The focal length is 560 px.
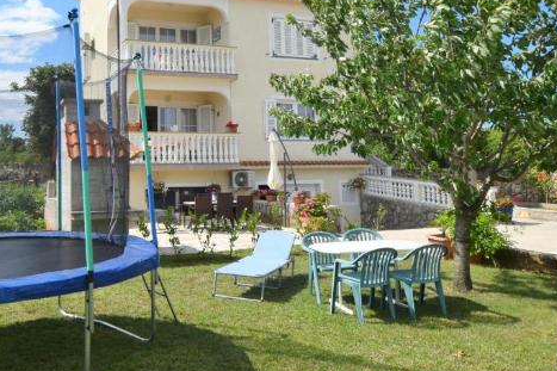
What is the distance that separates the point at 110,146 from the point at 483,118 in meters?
5.10

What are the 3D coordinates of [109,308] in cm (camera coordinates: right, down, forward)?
(-220, 157, 715)

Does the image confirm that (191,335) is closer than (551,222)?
Yes

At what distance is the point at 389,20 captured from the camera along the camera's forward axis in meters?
8.07

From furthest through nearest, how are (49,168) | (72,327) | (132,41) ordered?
(132,41) → (49,168) → (72,327)

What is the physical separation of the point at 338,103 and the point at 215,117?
40.4ft

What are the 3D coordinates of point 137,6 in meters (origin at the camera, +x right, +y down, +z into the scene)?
(-5.06, -6.45, 19.12)

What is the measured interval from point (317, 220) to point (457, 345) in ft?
24.8

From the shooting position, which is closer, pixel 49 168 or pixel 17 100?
pixel 17 100

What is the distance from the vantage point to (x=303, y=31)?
28.1ft

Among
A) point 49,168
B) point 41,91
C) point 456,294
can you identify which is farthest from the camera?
point 456,294

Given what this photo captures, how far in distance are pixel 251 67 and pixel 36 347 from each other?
16.1 metres

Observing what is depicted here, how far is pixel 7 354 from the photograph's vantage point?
205 inches

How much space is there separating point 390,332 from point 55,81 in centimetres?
487

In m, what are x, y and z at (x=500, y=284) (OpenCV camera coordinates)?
(3.27, 1.45, 9.70)

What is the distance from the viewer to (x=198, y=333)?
622 centimetres

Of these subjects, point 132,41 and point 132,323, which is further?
point 132,41

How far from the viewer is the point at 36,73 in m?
5.96

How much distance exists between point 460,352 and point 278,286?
3.38 meters

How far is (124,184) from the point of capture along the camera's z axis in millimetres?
5720

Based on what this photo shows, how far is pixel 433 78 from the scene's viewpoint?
746 centimetres

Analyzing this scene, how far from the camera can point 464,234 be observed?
8.92 metres

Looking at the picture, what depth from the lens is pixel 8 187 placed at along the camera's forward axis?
688cm
